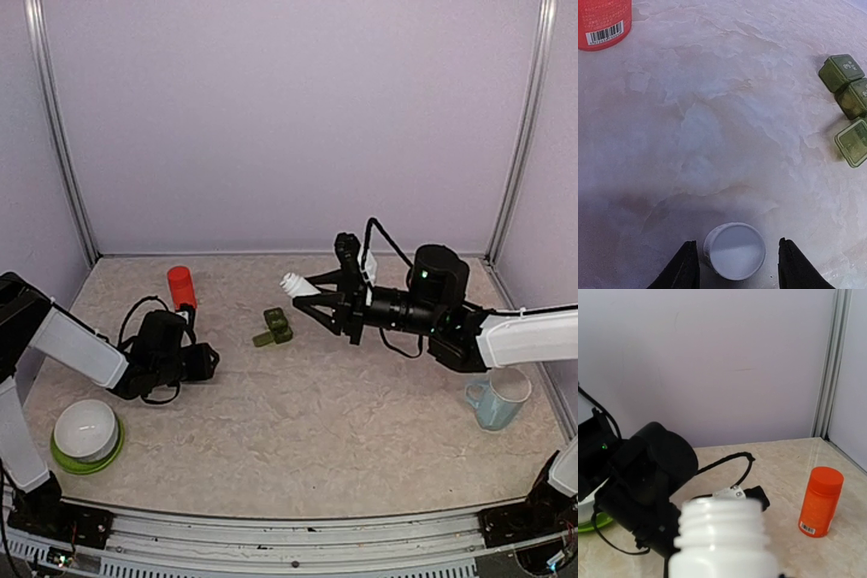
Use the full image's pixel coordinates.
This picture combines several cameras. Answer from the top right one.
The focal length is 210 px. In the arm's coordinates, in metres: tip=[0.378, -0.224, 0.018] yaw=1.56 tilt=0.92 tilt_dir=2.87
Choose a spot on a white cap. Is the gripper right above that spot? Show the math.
White cap: pixel (734, 250)
Going straight down, the gripper lands at: (738, 249)
Gap right in the picture ~ -0.005 m
Gap up in the picture ~ 0.000 m
Picture right, in the arm's axes = (cos(yaw), sin(yaw)) = (cos(1.56), sin(1.56)) = (0.011, 1.000)
Picture up, in the arm's axes = (-sin(yaw), cos(yaw)) = (-1.000, 0.011)
Move = gap right * picture right + gap up * picture up = -0.005 * (0.011, 1.000) + 0.000 * (-1.000, 0.011) = (0.000, -0.005) m
New position = tip + move = (0.378, -0.224) + (0.000, -0.005) = (0.378, -0.229) m
Length of the move = sqrt(0.000**2 + (-0.005)**2) = 0.005 m
Lined up (within 0.02 m)? 0.005 < 0.02, so yes
